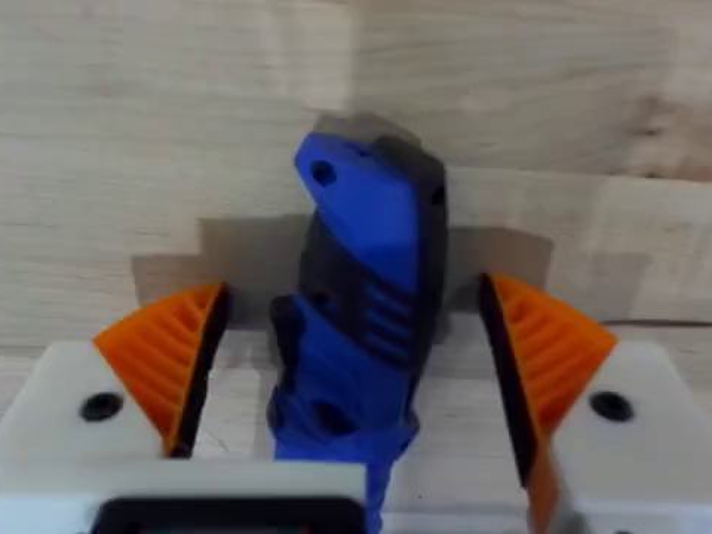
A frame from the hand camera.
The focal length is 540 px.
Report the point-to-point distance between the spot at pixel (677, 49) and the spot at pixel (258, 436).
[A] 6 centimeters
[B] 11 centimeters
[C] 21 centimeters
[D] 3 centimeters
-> C
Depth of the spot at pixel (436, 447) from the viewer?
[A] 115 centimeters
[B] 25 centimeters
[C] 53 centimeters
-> B
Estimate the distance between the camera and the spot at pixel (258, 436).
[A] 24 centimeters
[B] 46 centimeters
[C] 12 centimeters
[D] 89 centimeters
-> A
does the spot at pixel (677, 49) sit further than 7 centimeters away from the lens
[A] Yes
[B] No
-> A
